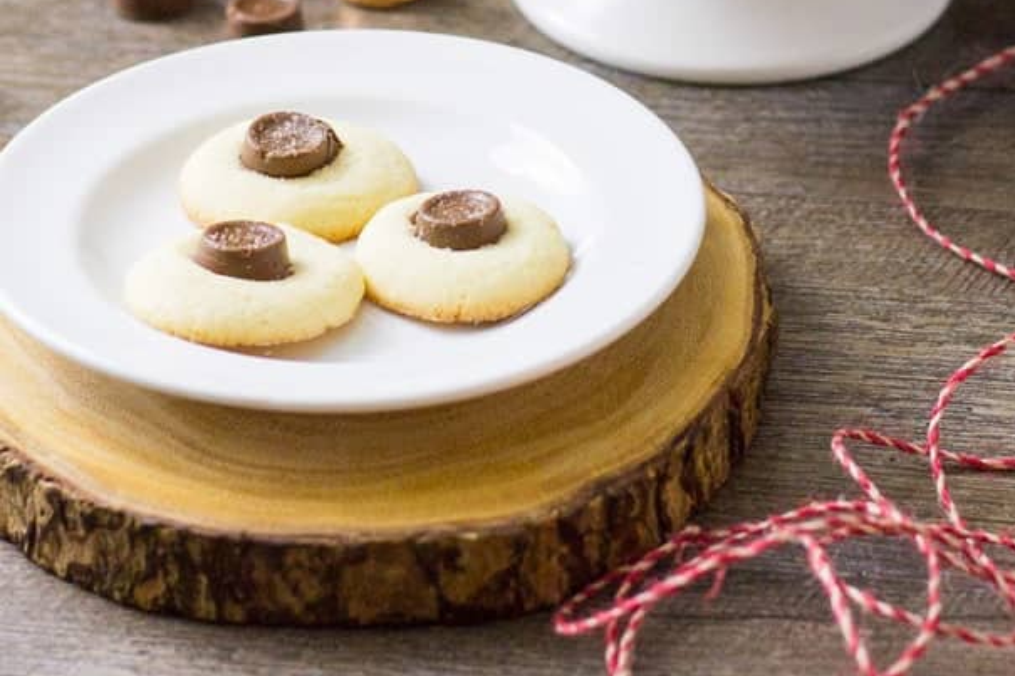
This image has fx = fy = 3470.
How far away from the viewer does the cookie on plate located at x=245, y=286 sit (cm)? about 72.8 cm
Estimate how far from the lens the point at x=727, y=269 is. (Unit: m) about 0.777 m
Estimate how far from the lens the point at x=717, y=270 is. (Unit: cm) about 77.6 cm
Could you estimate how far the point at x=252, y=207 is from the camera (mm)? about 758 mm
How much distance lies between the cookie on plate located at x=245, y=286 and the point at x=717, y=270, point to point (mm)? about 112 mm
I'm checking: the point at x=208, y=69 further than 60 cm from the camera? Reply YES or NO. YES
